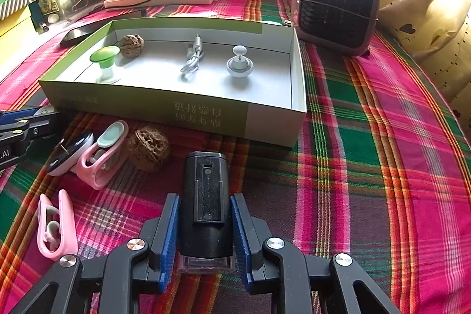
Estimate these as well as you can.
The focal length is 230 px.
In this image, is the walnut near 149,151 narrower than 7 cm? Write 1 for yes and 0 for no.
1
